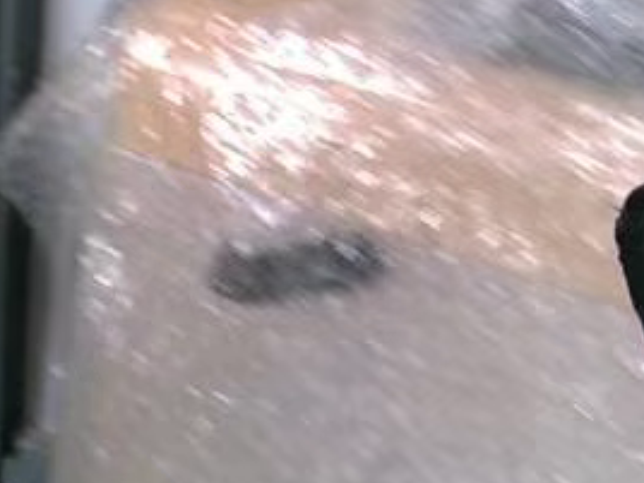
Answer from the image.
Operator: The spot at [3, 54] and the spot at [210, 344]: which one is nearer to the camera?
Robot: the spot at [210, 344]
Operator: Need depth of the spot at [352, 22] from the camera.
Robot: 29.9cm
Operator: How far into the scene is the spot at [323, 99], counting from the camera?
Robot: 29.9cm
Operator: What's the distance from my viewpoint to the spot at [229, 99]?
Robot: 30.9cm
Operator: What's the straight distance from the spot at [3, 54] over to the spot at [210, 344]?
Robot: 63.2cm
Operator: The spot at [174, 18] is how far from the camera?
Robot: 31.8cm
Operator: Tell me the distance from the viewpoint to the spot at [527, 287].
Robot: 28.8cm
